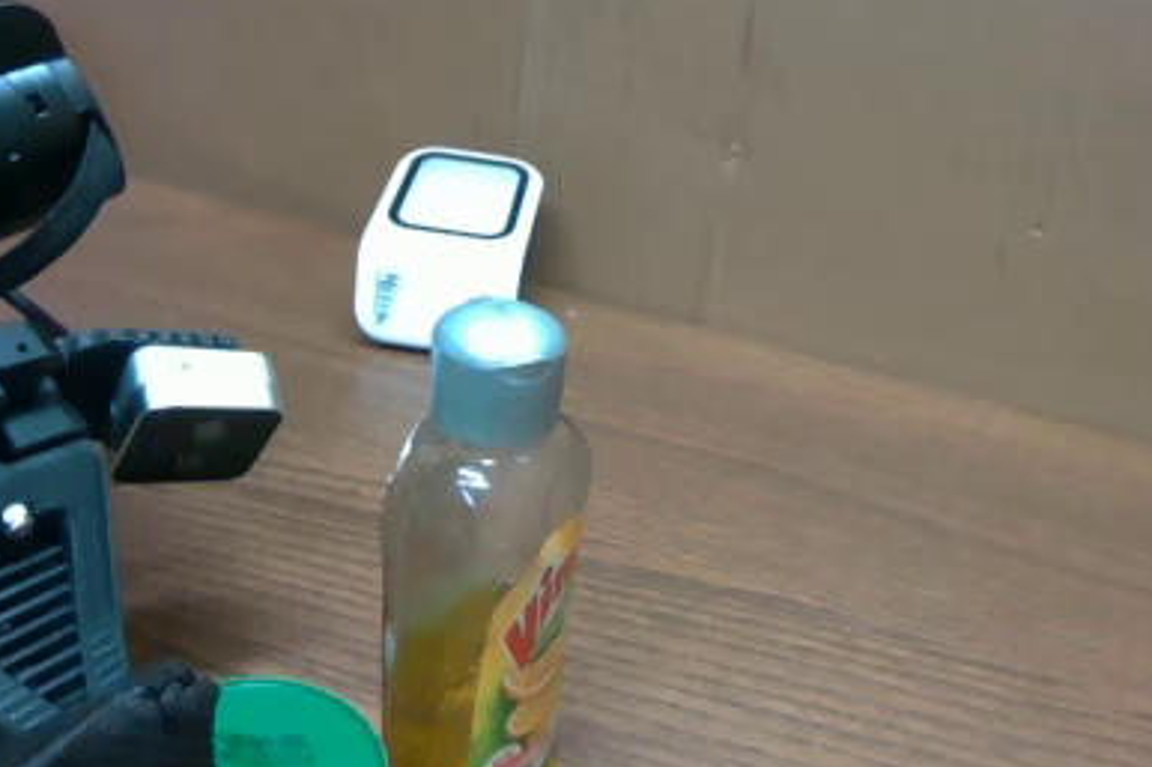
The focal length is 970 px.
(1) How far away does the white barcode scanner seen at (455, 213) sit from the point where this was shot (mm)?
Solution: Roughly 563 mm from the viewpoint.
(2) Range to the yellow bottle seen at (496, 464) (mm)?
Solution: The yellow bottle seen at (496, 464) sits about 223 mm away.
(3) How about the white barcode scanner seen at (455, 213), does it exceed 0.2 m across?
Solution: No.
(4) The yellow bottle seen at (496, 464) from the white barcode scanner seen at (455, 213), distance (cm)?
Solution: I'd say 37.2 cm.
